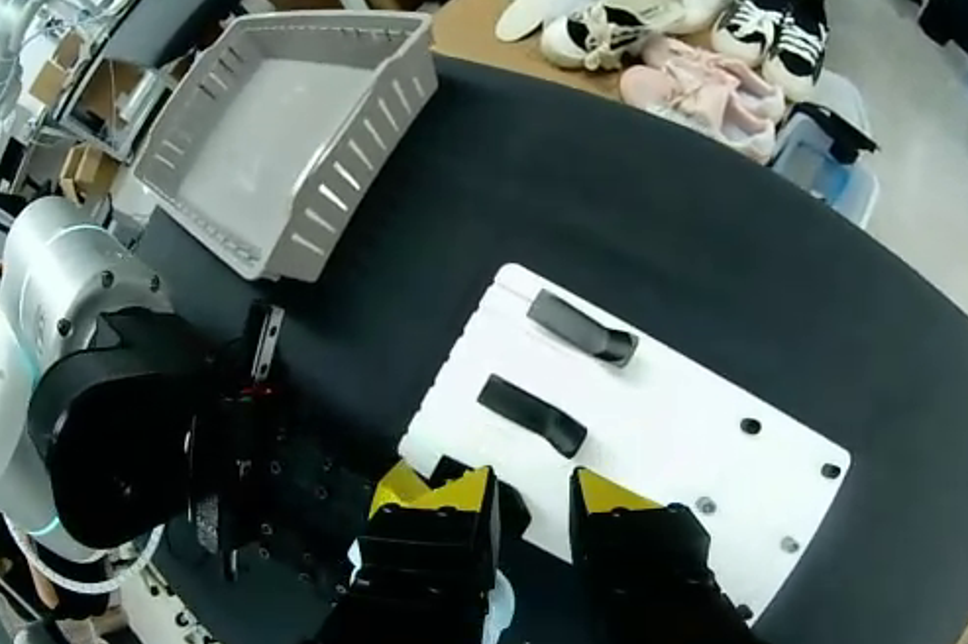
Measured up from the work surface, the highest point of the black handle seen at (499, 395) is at 4.6 cm.
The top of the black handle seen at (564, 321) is 4.0 cm above the work surface.
